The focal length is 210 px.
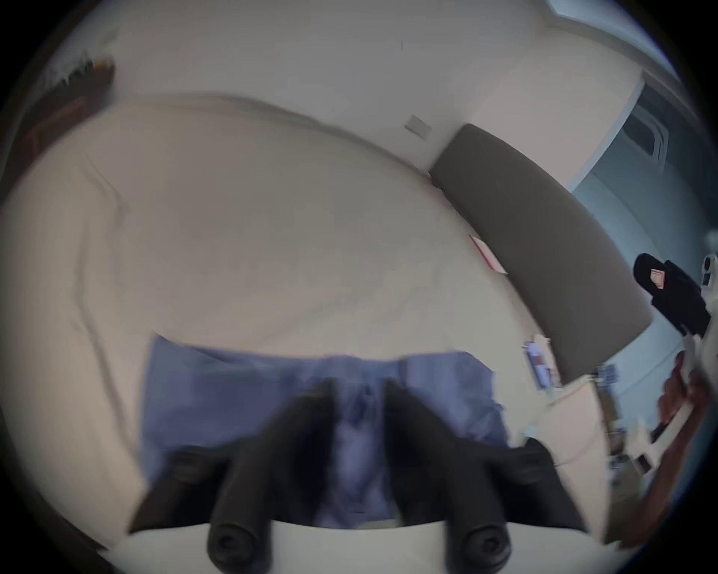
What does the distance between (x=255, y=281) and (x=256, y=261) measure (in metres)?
0.034

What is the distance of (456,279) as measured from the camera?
52.0 centimetres

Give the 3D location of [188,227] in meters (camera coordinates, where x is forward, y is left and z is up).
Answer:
(0.227, 0.239, 0.085)

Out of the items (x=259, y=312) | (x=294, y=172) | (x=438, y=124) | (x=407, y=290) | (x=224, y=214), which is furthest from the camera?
(x=438, y=124)

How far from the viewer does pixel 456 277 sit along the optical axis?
0.534 m

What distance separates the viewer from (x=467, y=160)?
1.023 metres

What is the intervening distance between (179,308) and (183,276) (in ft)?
0.142

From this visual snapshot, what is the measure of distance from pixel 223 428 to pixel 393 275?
13.60 inches

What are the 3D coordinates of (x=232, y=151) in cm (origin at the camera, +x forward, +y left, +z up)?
(38.4, 30.6, 33.1)

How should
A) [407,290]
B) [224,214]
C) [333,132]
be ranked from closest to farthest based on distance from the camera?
[224,214] < [407,290] < [333,132]

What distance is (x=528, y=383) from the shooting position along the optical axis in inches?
16.93

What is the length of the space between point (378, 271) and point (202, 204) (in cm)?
32.1

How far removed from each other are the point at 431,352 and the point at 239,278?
0.299 meters

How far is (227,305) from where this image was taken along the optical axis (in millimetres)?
207

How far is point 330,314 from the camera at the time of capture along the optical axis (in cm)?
27.1

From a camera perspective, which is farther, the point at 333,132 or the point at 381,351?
the point at 333,132

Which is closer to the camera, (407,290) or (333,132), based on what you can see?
(407,290)

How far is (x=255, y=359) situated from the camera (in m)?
0.182

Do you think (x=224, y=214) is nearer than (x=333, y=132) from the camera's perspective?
Yes

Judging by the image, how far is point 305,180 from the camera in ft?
1.464

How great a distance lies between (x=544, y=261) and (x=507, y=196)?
0.375m

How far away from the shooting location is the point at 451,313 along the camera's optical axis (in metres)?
0.416

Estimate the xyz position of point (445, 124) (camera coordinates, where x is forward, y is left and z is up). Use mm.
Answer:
(1054, -568, 1080)
